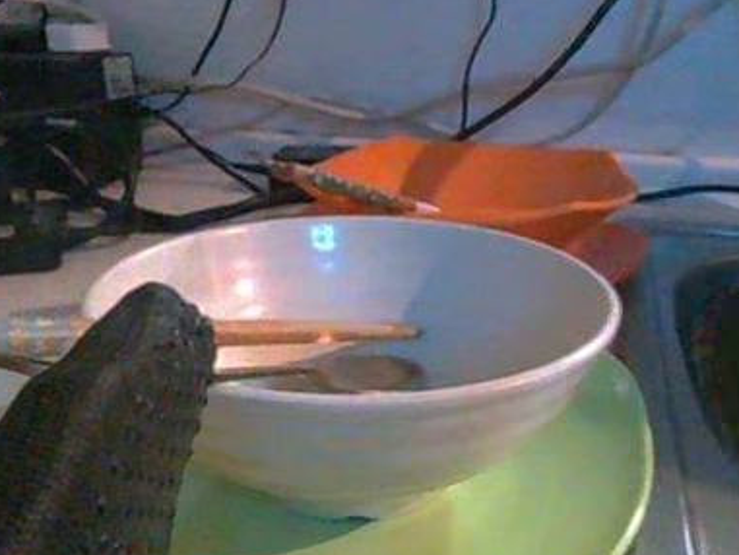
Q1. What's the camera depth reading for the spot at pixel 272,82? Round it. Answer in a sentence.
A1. In camera coordinates, the spot at pixel 272,82 has a depth of 67 centimeters.

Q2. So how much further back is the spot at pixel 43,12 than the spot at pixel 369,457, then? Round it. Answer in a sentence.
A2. Measured from the camera, the spot at pixel 43,12 sits behind the spot at pixel 369,457 by 53 centimeters.

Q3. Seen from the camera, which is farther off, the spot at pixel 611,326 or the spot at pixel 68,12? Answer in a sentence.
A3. When the spot at pixel 611,326 and the spot at pixel 68,12 are compared by camera distance, the farther is the spot at pixel 68,12.

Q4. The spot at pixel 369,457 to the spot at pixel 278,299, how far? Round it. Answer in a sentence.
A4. The estimated distance from the spot at pixel 278,299 to the spot at pixel 369,457 is 13 centimeters.

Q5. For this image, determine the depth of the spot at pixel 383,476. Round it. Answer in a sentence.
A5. The camera sees the spot at pixel 383,476 at a depth of 19 centimeters.

